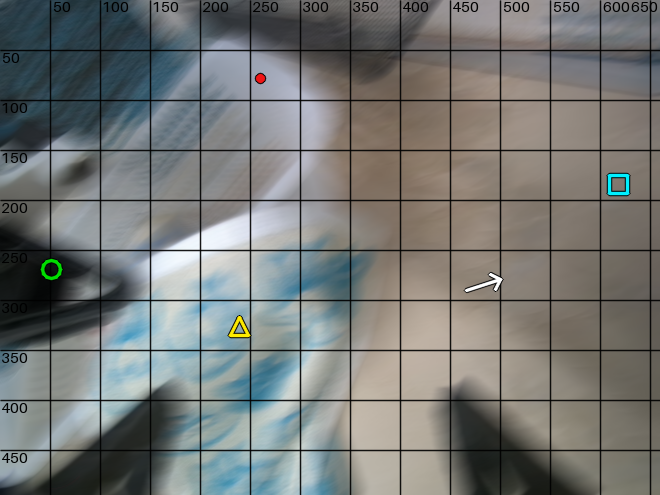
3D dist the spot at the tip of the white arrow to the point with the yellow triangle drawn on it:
16.7 cm
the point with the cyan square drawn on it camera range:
18.0 cm
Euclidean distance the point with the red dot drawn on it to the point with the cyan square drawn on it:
26.1 cm
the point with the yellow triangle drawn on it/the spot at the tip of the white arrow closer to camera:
the point with the yellow triangle drawn on it
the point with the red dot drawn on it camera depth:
23.9 cm
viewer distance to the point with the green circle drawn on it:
16.4 cm
